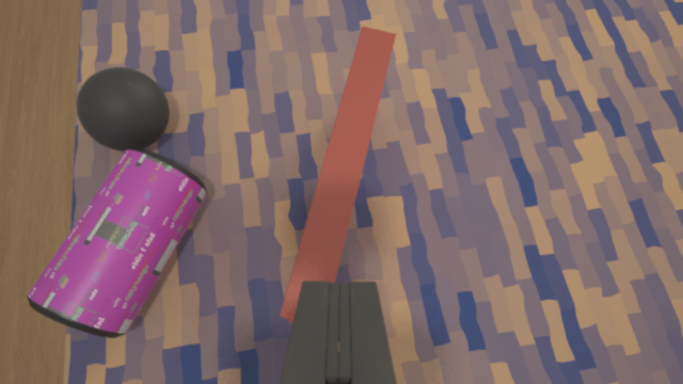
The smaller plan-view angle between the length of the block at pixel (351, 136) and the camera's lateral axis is 76°.
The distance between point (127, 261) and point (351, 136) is 168 mm.
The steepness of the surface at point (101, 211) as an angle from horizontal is 15°.
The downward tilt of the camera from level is 70°.
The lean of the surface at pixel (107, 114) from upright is 53°.
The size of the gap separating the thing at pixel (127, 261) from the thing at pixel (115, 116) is 9 mm.
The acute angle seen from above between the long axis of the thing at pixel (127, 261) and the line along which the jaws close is 68°.
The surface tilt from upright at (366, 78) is 90°.
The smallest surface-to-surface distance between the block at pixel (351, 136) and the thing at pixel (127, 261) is 88 mm.
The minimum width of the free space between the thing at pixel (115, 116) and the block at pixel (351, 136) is 141 mm.
